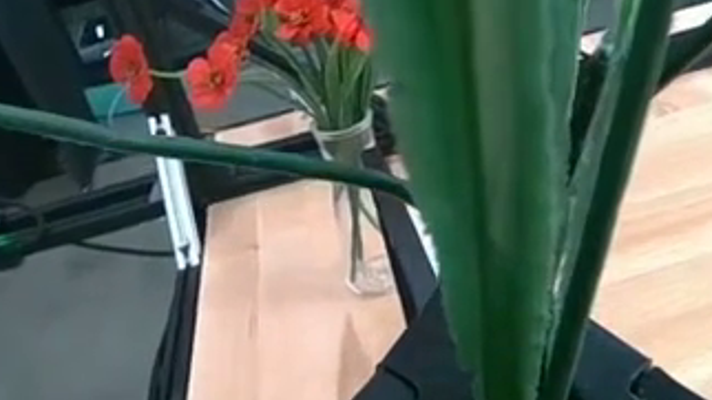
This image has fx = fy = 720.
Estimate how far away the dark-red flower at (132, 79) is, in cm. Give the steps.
True span ~ 3.6 cm
Edges: (120, 39), (139, 102)
Span in pixels = sqrt((139 - 120)**2 + (102 - 39)**2) = 66 px
Depth = focal length * true span / span in pixels = 720 * 3.6 / 66 = 39.3 cm
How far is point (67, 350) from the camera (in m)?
1.87
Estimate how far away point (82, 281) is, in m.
2.16
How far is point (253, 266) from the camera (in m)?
0.63
